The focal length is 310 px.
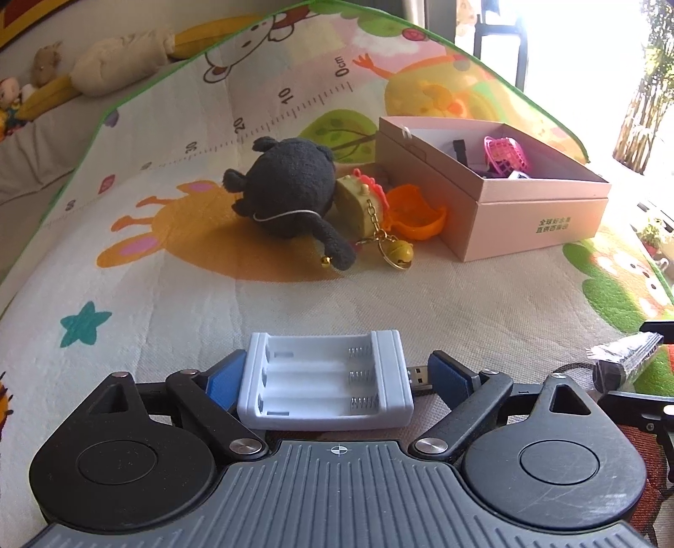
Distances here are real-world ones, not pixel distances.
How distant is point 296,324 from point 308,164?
0.119 meters

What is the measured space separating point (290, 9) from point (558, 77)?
2422 mm

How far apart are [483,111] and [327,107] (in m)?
0.249

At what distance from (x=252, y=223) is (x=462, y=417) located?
0.778 feet

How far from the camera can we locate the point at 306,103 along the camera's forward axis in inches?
17.69

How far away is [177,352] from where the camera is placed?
0.160 m

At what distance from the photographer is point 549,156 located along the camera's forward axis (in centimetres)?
29.4

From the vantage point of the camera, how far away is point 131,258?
0.223 meters

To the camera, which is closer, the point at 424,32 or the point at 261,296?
the point at 261,296

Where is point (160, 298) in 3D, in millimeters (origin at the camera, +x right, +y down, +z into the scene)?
(-121, 13, 192)

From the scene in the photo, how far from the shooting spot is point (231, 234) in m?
0.253

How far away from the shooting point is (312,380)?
12.7cm

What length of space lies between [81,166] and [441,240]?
74.3cm

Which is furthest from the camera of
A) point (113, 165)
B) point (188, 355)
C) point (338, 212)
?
point (113, 165)

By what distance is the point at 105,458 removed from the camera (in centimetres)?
4.6

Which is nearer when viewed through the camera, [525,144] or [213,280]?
[213,280]

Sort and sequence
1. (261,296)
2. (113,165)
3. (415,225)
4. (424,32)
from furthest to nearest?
(113,165) > (424,32) > (415,225) > (261,296)

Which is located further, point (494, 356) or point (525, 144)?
point (525, 144)

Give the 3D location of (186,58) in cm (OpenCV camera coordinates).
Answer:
(-50.7, -73.3, 77.4)

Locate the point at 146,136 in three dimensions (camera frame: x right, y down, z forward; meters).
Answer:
(-0.396, -0.292, 0.516)

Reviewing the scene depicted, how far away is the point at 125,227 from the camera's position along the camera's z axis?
25.8 cm

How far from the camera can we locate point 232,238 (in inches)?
9.78

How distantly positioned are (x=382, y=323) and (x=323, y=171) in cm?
12.4
